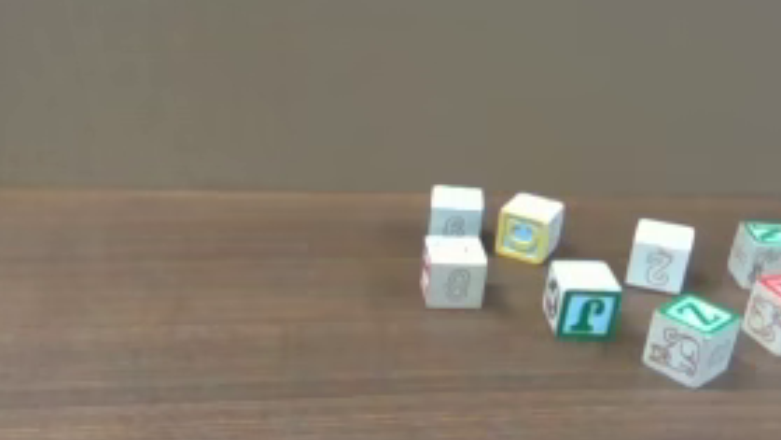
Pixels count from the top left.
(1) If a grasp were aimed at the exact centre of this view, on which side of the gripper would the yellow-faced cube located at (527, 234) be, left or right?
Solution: Right.
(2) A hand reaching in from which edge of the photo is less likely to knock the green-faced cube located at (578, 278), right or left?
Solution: Left.
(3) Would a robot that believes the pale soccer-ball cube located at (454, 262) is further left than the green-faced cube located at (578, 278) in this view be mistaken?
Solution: No.
